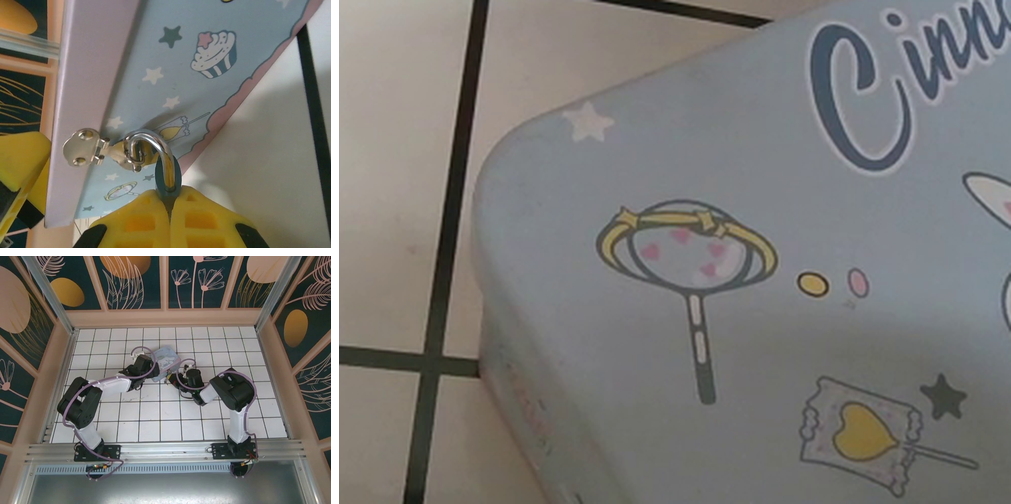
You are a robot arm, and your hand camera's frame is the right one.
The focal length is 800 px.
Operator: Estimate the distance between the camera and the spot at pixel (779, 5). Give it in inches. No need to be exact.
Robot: 9 inches
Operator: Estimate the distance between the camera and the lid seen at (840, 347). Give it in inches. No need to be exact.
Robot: 4 inches
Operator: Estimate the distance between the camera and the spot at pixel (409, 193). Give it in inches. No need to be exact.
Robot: 7 inches
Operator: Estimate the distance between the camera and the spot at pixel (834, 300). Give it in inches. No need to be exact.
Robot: 4 inches
